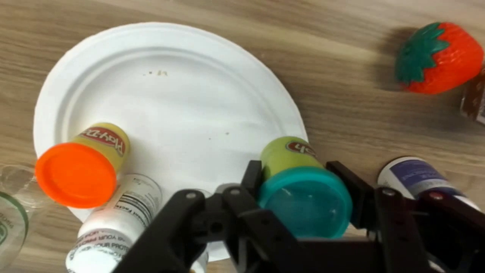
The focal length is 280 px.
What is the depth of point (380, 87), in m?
0.21
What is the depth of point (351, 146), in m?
0.24
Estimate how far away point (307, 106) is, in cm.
22.2
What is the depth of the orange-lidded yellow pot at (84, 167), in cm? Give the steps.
Real size ≈ 5.1 cm
Edges: (72, 139), (105, 203)
Size in pixels = √((105 - 72)² + (203 - 139)²) = 72 px
Distance = focal length · real size / size in pixels = 280 · 5.1 / 72 = 19.8 cm
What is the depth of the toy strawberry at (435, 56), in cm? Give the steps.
Real size ≈ 4.3 cm
Edges: (421, 27), (452, 88)
Size in pixels = √((452 - 421)² + (88 - 27)²) = 68 px
Distance = focal length · real size / size in pixels = 280 · 4.3 / 68 = 17.7 cm
